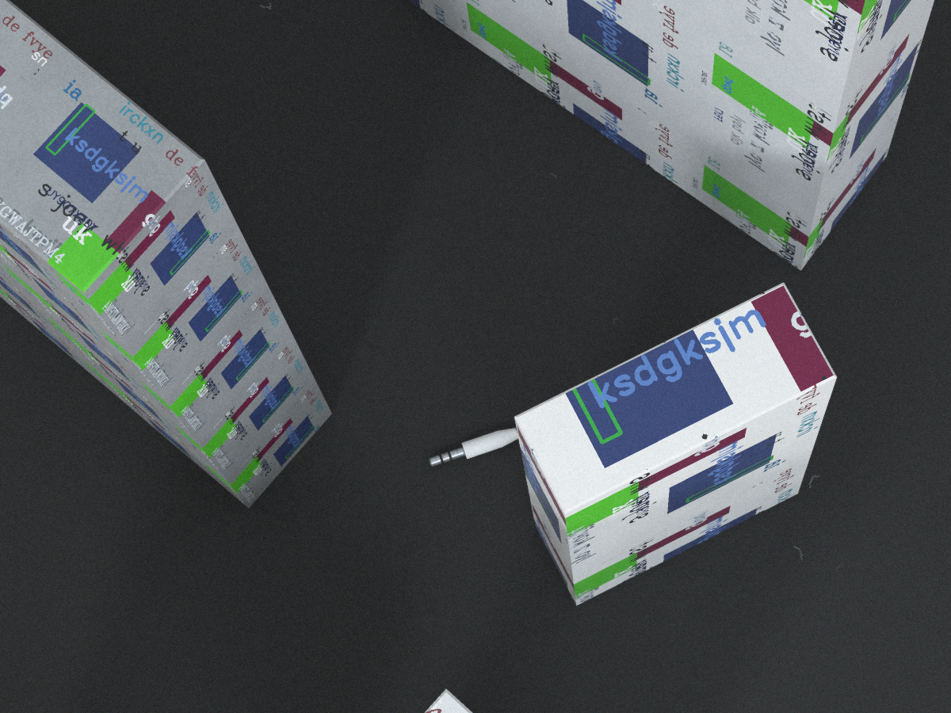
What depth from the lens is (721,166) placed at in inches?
35.86

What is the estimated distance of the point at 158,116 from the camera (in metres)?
0.99

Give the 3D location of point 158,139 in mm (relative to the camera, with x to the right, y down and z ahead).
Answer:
(-86, -59, 667)

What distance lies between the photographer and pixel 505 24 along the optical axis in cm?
93.8

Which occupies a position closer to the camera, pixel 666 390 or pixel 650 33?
pixel 666 390

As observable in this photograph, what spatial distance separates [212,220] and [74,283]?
0.06m

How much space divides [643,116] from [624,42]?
6.1cm

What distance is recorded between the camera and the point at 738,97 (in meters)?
0.84

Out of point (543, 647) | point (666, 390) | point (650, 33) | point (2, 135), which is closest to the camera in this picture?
point (2, 135)

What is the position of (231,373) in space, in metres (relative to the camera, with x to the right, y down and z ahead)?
(-0.081, 0.006, 0.812)

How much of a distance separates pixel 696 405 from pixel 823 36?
4.69 inches

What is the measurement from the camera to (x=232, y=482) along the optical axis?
2.960 feet

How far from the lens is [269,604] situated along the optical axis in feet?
3.07

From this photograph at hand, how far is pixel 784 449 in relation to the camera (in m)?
0.83

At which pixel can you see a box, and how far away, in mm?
(675, 442), 756 mm

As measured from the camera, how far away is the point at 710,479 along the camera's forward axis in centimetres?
81.8

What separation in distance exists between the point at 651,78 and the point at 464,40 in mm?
133

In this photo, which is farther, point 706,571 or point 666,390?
point 706,571
